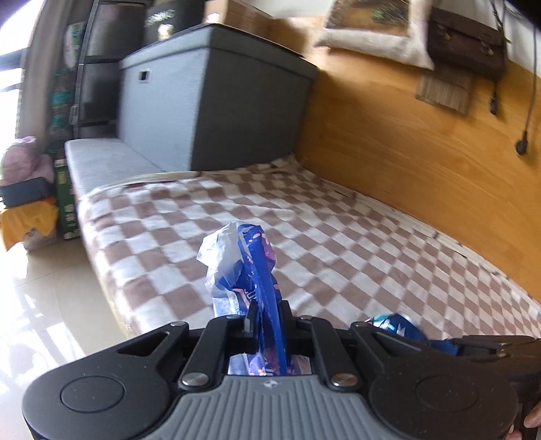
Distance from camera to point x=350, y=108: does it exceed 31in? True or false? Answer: False.
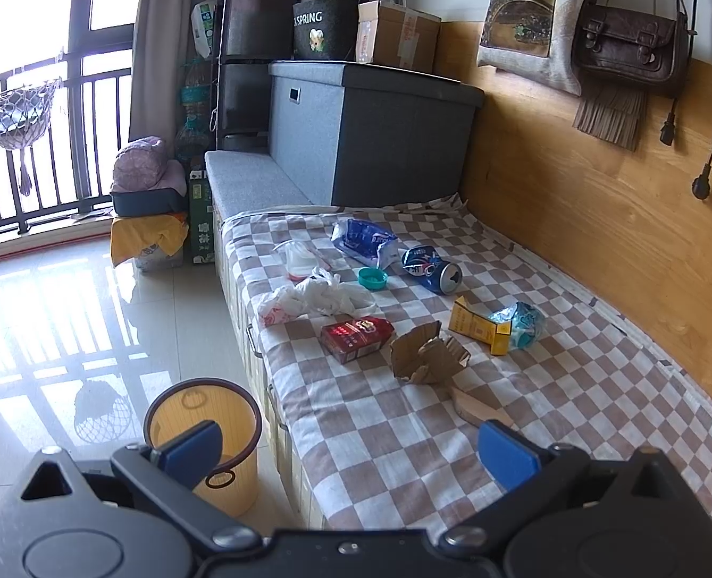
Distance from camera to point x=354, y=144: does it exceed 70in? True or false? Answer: False.
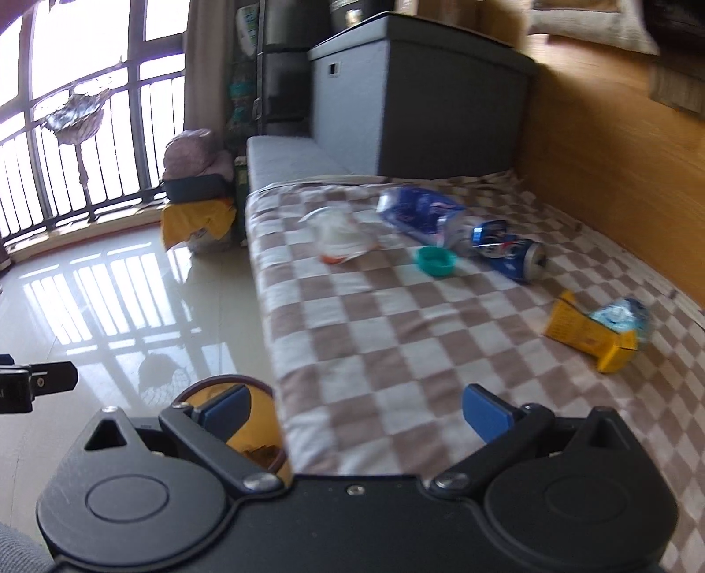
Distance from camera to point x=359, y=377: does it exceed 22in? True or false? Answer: False.
